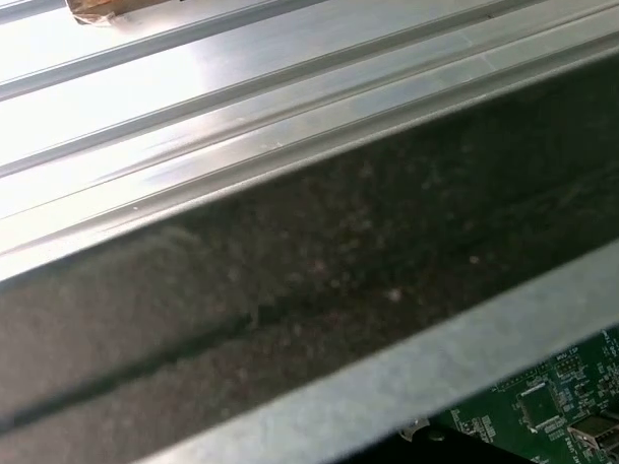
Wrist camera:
What is the depth value of the surface at x=548, y=435?
(1) 10.5 cm (2) 17.4 cm (3) 6.3 cm
Answer:
2
Is the camera more than 32 cm away from the surface at x=83, y=12?
(1) Yes (2) No
Answer:
2
Now determine: the surface at x=246, y=82 or the surface at x=195, y=218, which is farther from the camera?
(1) the surface at x=246, y=82 (2) the surface at x=195, y=218
Answer:
1
How much distance separates the camera from the surface at x=530, y=6?
(1) 13.0 cm (2) 23.3 cm
Answer:
2
